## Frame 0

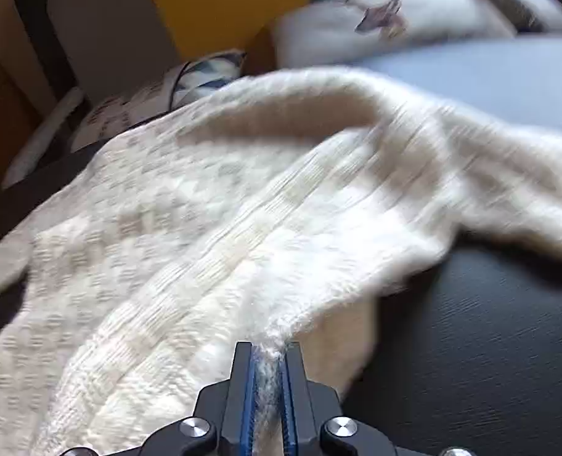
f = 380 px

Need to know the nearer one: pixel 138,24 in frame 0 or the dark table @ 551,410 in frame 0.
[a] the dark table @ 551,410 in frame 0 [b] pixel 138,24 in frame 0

a

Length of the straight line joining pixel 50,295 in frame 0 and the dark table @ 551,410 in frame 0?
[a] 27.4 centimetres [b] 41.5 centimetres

b

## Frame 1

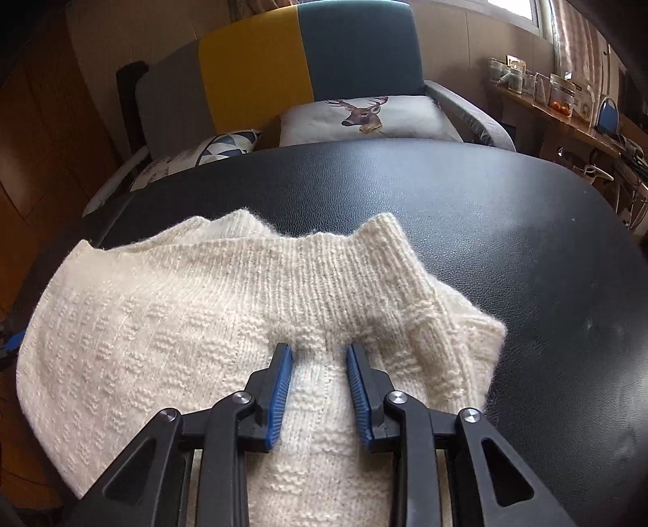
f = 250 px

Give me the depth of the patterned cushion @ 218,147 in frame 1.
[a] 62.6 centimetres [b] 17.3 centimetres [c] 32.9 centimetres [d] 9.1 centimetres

a

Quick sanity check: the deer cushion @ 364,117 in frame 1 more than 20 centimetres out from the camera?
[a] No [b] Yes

b

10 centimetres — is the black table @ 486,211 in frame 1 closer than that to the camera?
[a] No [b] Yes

a

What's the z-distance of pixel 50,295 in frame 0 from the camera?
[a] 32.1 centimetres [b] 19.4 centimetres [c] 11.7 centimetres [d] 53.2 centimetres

a

